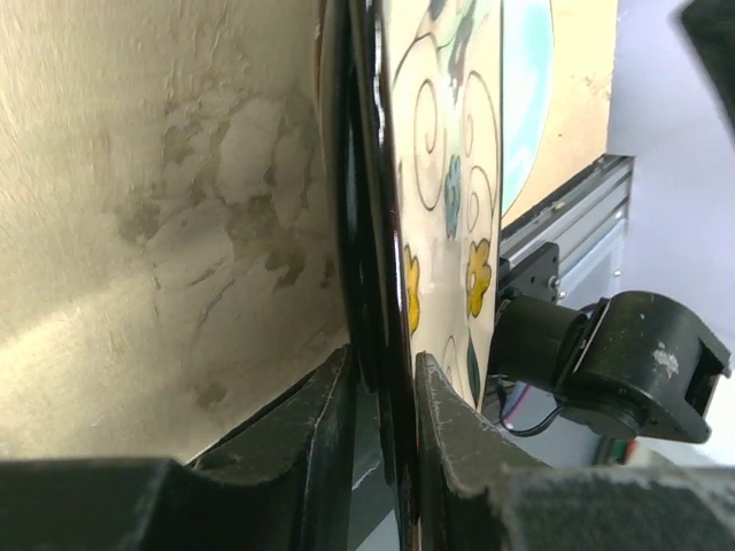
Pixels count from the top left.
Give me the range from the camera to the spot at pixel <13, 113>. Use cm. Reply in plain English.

Looking through the camera, the spot at pixel <13, 113> is about 14.8cm away.

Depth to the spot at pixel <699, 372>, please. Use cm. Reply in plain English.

From the viewpoint of this photo, the spot at pixel <699, 372> is 28.5cm away.

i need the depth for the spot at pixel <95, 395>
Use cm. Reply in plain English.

Along the camera's viewing axis, the spot at pixel <95, 395> is 18.5cm out.

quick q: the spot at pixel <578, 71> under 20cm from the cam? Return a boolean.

false

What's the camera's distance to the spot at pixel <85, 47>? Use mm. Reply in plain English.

The spot at pixel <85, 47> appears at a camera distance of 156mm.

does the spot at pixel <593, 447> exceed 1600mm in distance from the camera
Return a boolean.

false

